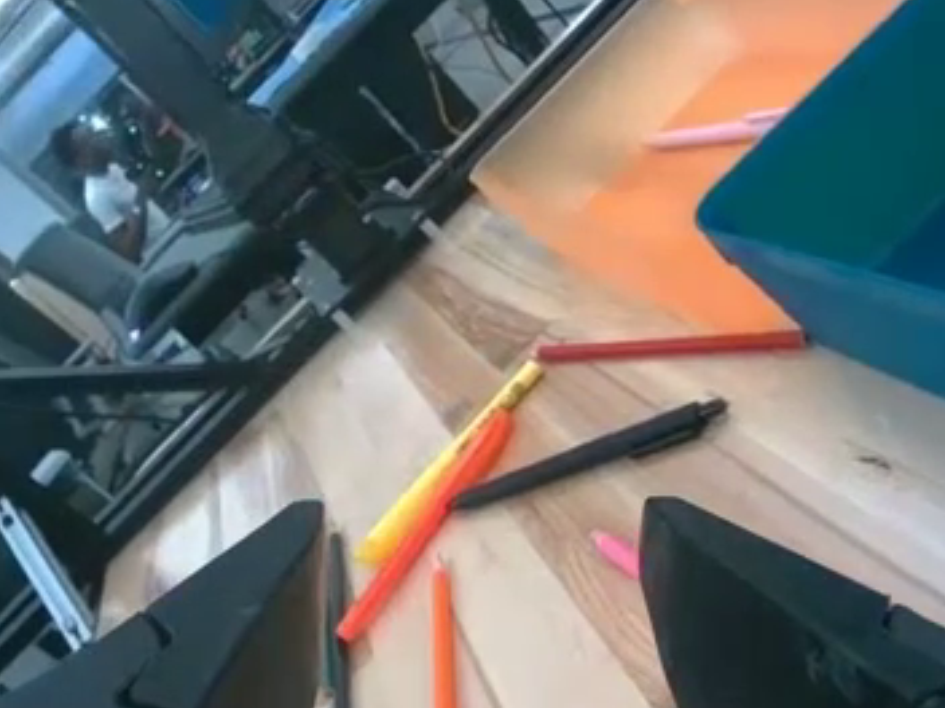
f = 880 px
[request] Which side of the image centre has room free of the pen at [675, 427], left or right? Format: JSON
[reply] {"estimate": "left"}
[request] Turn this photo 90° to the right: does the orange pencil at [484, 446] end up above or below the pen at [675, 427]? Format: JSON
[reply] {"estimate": "above"}
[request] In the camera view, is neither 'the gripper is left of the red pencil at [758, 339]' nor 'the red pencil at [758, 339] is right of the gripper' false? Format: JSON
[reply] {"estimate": "yes"}
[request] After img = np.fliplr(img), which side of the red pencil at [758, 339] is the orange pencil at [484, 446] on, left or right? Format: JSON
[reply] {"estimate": "right"}
